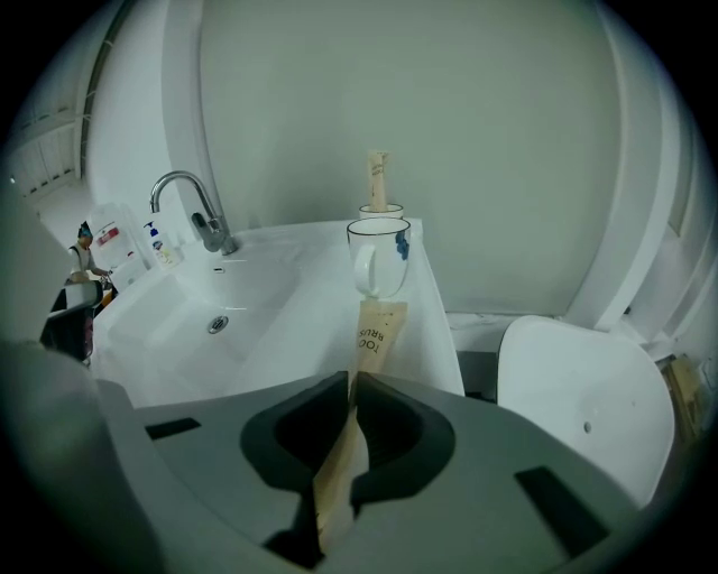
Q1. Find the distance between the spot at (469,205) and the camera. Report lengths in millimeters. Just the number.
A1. 400

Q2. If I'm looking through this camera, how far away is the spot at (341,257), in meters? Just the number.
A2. 0.355

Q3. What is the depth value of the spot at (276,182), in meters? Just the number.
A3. 0.470

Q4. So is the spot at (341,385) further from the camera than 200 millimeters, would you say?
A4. no

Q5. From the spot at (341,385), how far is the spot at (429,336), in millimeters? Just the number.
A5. 111

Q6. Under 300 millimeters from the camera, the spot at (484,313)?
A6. no

